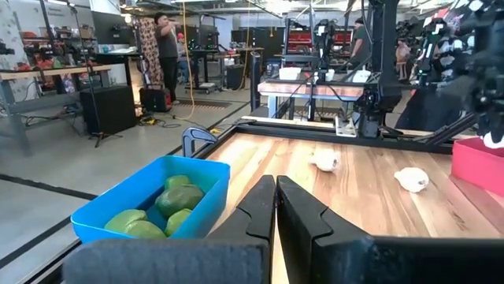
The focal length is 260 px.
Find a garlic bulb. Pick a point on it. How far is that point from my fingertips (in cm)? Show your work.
Where the fingertips would meet: pixel (277, 188), depth ≈ 11.0 cm
Garlic bulb: pixel (412, 177), depth ≈ 43.9 cm
Forward = object depth - fingertip depth = 43.9 - 11.0 = 32.9 cm
Right of the fingertips ≈ 26.5 cm
Down from the fingertips ≈ 3.8 cm
Total distance = √(forward² + right² + down²) = √(32.9² + 26.5² + 3.8²) = 42.4 cm
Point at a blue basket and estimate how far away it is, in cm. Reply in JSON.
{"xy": [134, 194], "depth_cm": 36.3}
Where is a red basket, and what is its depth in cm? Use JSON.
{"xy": [478, 160], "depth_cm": 45.1}
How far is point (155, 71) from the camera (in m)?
4.343
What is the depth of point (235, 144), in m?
0.661
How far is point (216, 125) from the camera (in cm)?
368.6
